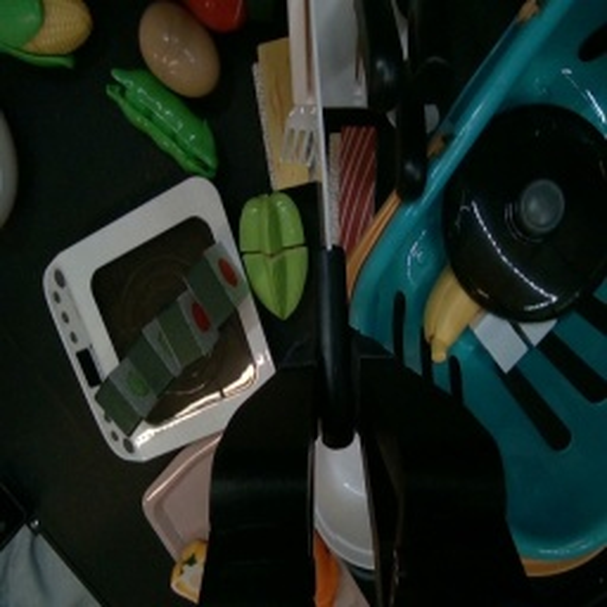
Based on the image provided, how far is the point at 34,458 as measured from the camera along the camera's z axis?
38.3 cm

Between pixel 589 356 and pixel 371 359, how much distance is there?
9.07 inches

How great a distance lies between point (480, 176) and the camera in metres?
0.259

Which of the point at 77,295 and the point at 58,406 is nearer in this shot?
the point at 77,295

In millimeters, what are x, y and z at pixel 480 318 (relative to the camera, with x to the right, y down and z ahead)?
(133, 8, 278)

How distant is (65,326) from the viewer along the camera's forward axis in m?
0.325

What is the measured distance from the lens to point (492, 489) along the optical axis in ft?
0.229

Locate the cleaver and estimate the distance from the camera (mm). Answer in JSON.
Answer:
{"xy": [337, 285], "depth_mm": 123}

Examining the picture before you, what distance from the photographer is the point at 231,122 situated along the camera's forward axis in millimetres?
293

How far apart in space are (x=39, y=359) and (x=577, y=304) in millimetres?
461

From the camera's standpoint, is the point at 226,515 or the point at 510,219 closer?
the point at 226,515

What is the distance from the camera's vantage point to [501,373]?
0.295m

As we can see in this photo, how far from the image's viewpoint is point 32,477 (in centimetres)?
38.8

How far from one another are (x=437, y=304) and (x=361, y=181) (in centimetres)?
9.1

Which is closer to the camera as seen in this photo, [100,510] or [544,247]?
[544,247]

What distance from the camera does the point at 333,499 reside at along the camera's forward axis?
329 mm

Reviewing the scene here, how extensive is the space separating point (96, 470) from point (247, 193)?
26.5 cm

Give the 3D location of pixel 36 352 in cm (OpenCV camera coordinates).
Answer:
(-25.8, 3.5, 35.7)
